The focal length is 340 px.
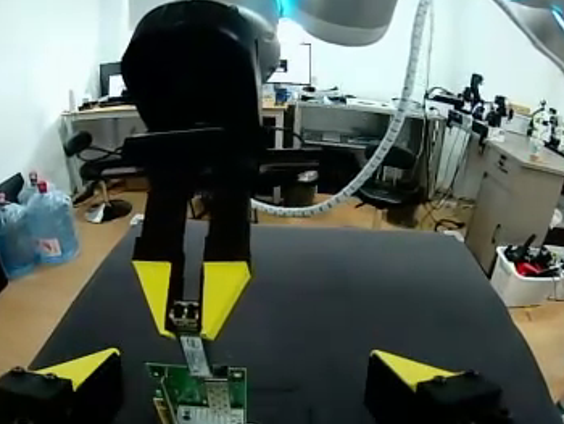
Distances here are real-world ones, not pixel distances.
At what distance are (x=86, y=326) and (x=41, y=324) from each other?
1.26 metres

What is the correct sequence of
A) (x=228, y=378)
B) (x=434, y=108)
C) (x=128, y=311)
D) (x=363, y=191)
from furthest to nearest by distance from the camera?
(x=434, y=108)
(x=363, y=191)
(x=128, y=311)
(x=228, y=378)

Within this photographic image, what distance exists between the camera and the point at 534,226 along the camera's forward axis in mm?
1593

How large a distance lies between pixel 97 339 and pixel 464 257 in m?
0.64

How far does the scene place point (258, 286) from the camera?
499mm

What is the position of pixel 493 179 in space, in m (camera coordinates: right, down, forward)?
(1.280, -0.208, 1.748)

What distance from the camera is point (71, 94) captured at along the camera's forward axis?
7.504 feet

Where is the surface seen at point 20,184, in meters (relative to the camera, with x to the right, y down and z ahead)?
(-1.785, -0.220, 1.821)

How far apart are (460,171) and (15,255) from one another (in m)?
3.27

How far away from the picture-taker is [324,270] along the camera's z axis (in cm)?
54.3

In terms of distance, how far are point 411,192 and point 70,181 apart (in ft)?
8.70

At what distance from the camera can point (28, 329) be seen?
1188mm

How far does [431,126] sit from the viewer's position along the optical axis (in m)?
2.38

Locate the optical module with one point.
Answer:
(182, 315)

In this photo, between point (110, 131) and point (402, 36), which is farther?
point (110, 131)

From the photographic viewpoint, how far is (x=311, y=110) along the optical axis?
8.748 feet

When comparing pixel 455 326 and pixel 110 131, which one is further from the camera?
pixel 110 131

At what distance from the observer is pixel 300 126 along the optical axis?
255.6 centimetres
